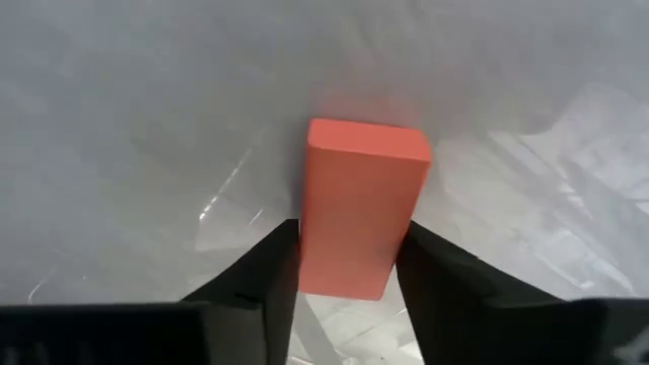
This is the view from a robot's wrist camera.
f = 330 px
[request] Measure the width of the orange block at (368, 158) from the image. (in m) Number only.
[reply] 0.028
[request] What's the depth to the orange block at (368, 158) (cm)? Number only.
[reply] 7.7
